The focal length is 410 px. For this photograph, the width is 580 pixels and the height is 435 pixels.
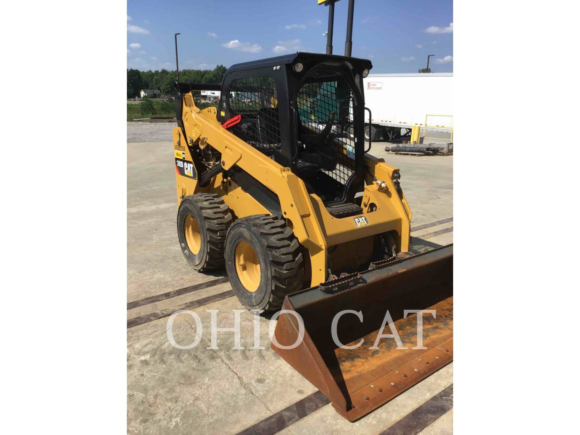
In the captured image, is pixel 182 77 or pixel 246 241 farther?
pixel 182 77

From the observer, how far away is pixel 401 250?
13.8ft

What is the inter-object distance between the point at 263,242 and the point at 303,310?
75 cm

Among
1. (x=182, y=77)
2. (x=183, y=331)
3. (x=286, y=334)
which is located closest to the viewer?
(x=286, y=334)

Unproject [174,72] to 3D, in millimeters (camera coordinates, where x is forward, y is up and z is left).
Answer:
(63875, 22512, 17954)

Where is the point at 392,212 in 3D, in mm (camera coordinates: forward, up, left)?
(4105, 54, -1017)

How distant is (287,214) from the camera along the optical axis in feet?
11.8

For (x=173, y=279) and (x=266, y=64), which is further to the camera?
(x=173, y=279)

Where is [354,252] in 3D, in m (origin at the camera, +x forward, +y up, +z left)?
(4.14, -0.35, -0.65)

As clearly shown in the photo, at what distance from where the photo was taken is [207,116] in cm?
495

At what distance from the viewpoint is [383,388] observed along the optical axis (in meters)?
2.86

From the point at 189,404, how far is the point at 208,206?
2.30 metres

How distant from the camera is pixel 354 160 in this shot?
4.43 meters

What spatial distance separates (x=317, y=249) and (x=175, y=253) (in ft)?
8.87

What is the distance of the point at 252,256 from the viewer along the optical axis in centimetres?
397

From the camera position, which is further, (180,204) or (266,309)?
(180,204)

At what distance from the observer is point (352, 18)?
6.94 meters

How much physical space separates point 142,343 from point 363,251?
2.24 meters

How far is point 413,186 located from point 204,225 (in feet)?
23.2

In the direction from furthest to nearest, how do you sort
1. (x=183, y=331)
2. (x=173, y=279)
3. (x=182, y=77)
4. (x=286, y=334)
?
(x=182, y=77)
(x=173, y=279)
(x=183, y=331)
(x=286, y=334)

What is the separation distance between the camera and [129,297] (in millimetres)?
4250

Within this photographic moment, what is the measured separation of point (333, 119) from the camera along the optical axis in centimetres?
406

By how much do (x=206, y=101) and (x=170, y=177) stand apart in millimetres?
4655
